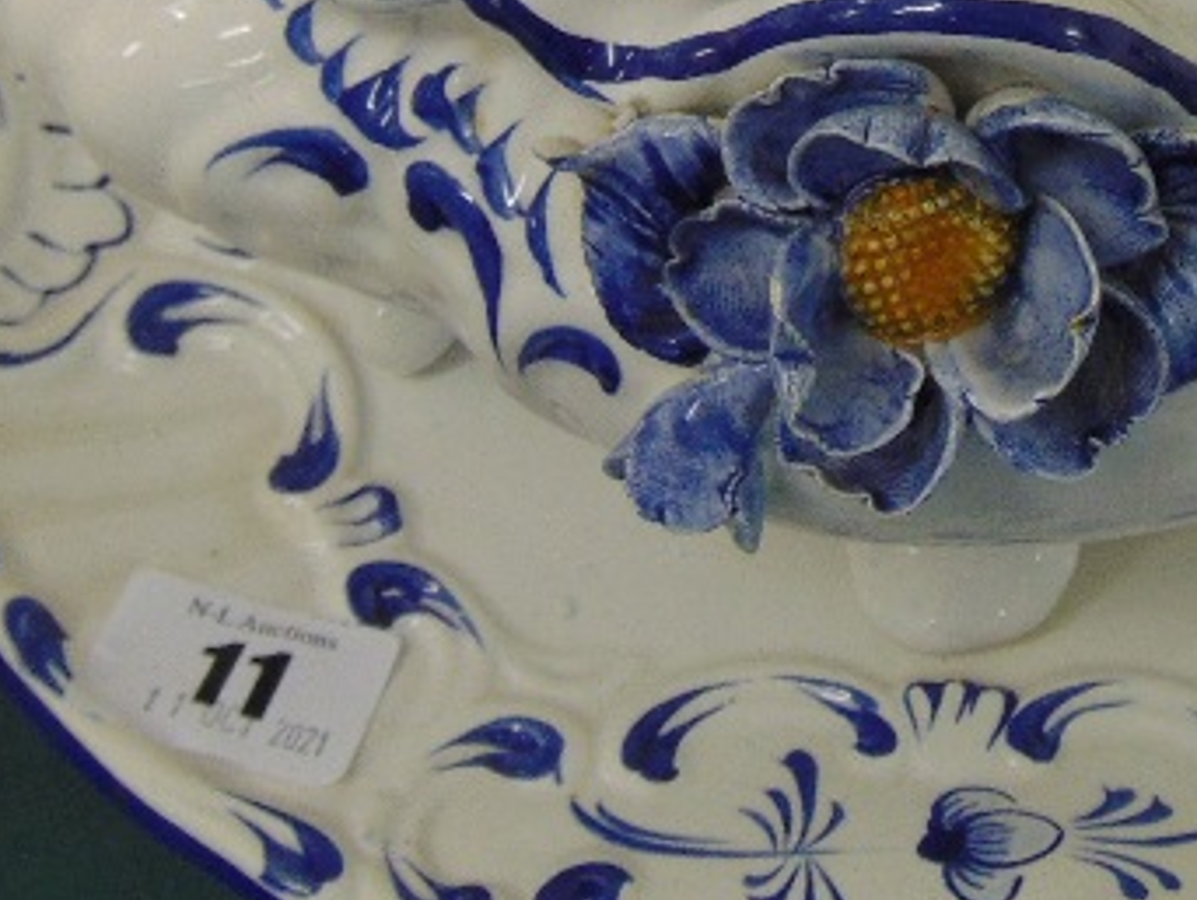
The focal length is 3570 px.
Which is at less depth: the ceramic pedestal foot at [957, 593] or the applied blue flower on tureen body at [915, 281]?
the applied blue flower on tureen body

Checking: how far is the oval ceramic platter at [1181, 681] from my camera right now? I need it in mm. Say it as you would aloud.
five hundred thirty-five millimetres

